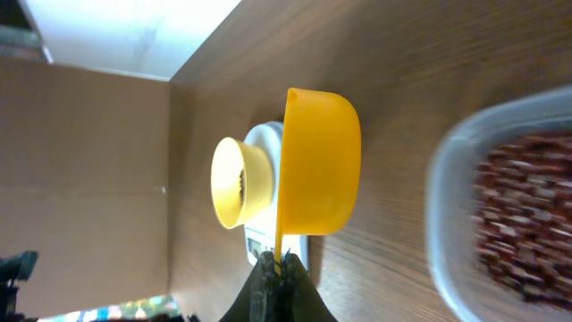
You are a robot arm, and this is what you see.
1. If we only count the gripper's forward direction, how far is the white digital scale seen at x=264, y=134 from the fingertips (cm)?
29.8
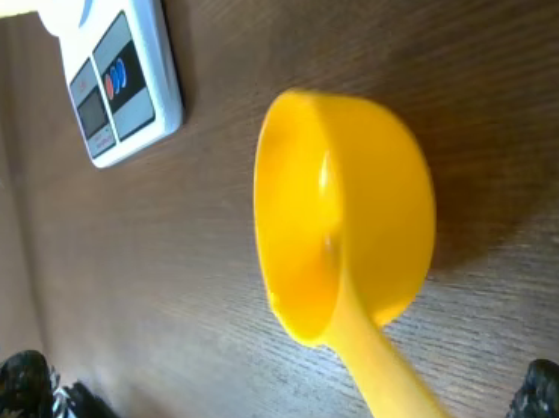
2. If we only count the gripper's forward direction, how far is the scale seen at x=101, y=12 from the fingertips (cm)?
20.8
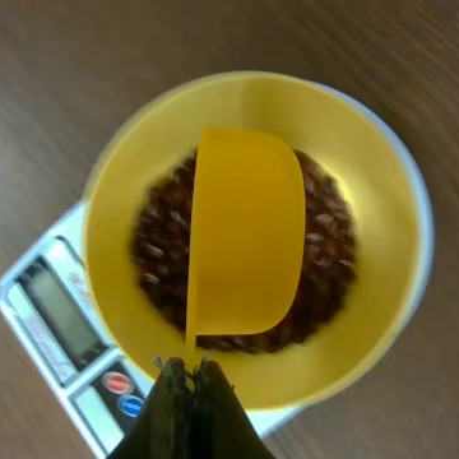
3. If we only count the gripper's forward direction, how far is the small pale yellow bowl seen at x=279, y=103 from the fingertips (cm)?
9.1
